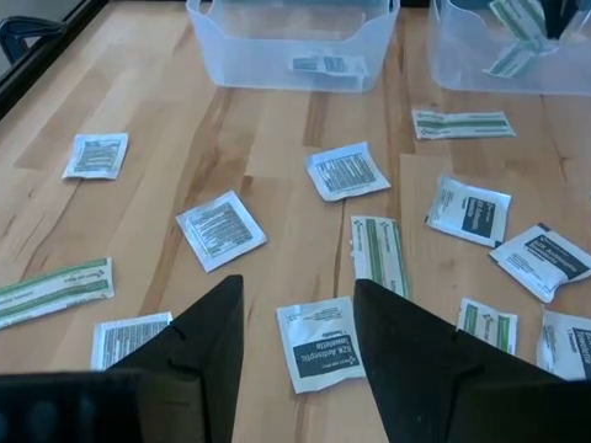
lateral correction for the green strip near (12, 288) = left
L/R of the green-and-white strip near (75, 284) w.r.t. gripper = left
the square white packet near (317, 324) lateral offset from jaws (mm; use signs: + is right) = 22
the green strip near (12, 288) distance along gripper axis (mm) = 157
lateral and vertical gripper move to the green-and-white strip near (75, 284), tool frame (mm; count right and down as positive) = [-148, 83]
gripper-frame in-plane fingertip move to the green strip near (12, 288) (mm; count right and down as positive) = [-195, 86]
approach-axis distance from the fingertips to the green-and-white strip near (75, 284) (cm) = 16
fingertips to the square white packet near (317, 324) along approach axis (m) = 0.12
